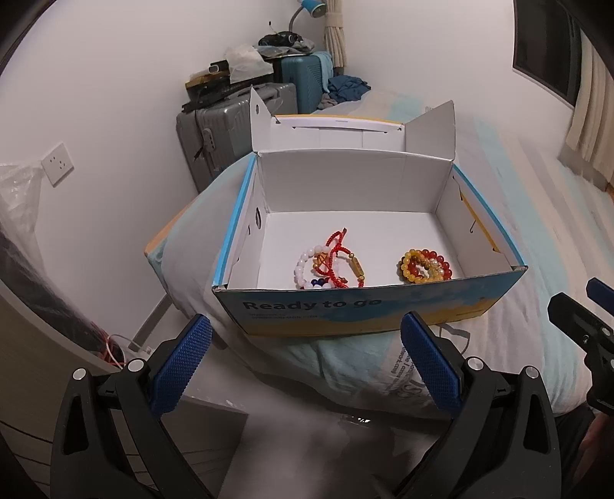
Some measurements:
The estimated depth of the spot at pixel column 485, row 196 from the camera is 46.6 centimeters.
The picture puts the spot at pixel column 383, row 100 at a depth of 94.9 centimeters.
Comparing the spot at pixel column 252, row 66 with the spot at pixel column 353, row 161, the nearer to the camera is the spot at pixel column 353, row 161.
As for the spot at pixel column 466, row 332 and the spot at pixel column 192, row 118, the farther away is the spot at pixel column 192, row 118.
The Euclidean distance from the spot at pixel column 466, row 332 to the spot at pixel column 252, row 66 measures 95.2 centimeters.
